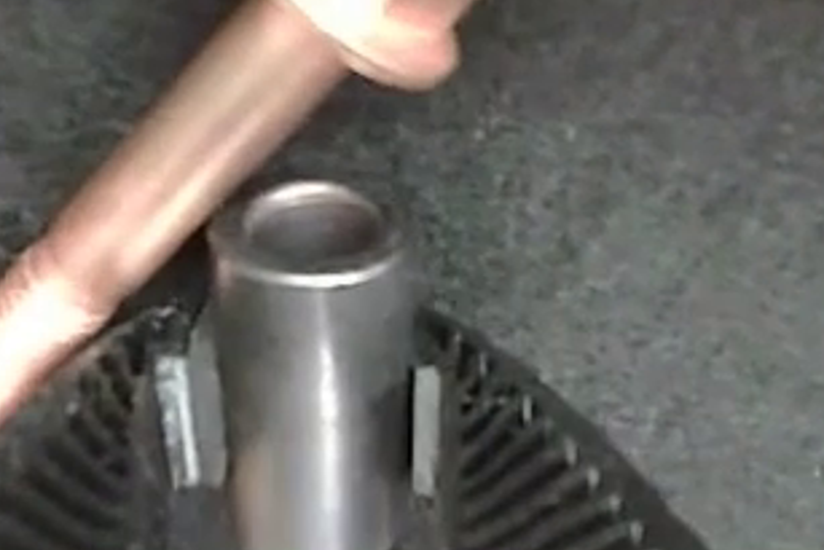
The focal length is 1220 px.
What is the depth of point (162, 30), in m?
0.120
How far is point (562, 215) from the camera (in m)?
0.129
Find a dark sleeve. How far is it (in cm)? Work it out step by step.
Pixel: (310, 382)
Edges: (224, 380), (409, 380)
Size in the image = 409 − 224 = 185 px
True size ≈ 1.8 cm
Depth = focal length × true size / size in the image = 1220 × 1.8 / 185 = 11.9 cm
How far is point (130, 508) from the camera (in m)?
0.099
